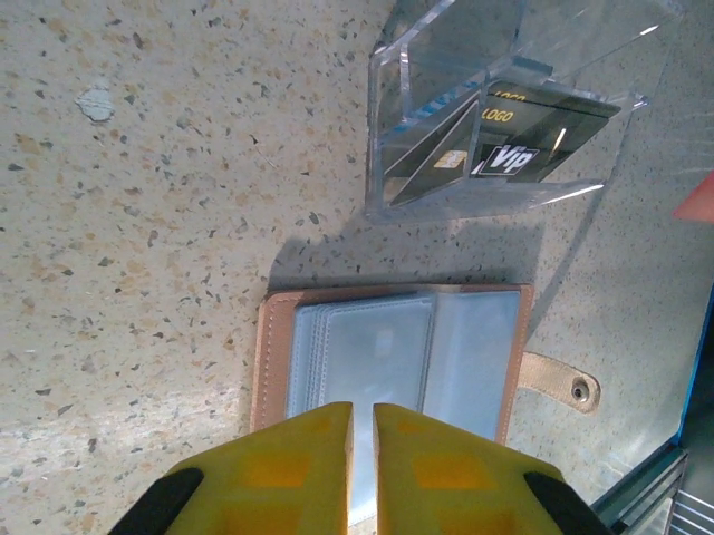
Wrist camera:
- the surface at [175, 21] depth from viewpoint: 11.6 centimetres.
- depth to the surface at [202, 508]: 5.5 centimetres.
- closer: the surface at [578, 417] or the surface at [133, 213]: The surface at [133, 213].
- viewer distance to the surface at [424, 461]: 6.8 centimetres.
